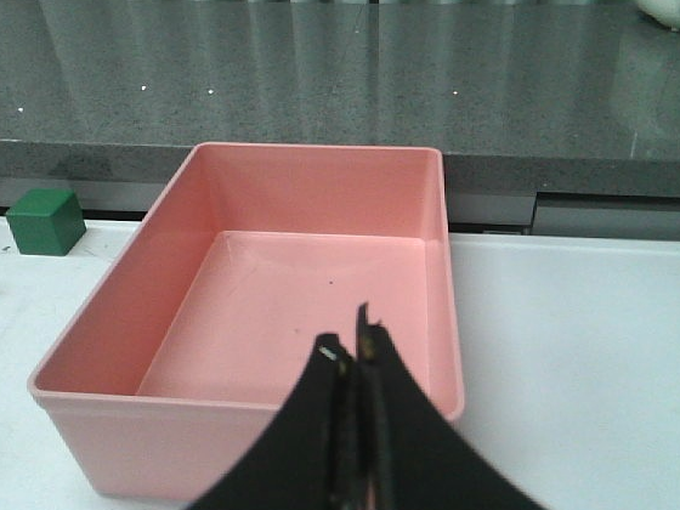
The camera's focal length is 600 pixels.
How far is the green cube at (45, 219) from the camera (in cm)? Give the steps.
True span ≈ 6.6 cm
Edge pixels: (44, 253), (47, 189)
Apparent span = √((47 − 44)² + (253 − 189)²) = 64 px
Distance from the camera = focal length × true span ÷ apparent span = 600 × 6.6 ÷ 64 = 61.9 cm
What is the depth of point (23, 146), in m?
0.62
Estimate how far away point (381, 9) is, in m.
1.08
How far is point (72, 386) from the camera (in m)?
0.37
